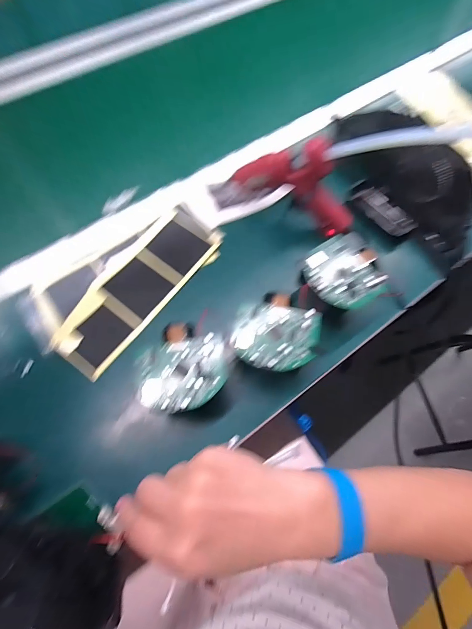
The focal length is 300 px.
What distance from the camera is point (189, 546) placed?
0.147m

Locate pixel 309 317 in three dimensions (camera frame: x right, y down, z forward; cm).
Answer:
(8.2, 0.3, 33.2)

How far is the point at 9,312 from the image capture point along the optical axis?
0.398 m

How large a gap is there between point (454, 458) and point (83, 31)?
230.9cm

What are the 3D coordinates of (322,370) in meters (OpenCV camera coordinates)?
(0.112, 0.073, 0.384)

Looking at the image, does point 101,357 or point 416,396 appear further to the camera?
point 416,396

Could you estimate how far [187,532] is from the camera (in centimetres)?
14.9

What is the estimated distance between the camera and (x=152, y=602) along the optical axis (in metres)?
0.434

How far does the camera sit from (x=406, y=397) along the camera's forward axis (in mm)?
1038

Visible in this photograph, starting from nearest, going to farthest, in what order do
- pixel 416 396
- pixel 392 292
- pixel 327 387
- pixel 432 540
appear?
1. pixel 432 540
2. pixel 392 292
3. pixel 327 387
4. pixel 416 396

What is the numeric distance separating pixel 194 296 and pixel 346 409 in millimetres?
761

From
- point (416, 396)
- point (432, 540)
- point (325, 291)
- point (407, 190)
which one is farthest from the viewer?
point (416, 396)

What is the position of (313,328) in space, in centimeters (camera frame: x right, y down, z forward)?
(8.7, 1.6, 33.2)

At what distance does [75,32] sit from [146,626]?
195.9 cm

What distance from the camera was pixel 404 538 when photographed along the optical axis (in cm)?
19.1

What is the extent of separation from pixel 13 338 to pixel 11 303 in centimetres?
4.8

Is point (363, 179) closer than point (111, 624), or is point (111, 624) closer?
point (111, 624)

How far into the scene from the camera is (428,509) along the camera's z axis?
0.658 feet

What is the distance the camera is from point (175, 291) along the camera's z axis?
416mm

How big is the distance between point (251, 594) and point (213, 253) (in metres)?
0.412

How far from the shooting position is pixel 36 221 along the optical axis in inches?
28.99

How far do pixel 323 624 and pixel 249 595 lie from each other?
76mm
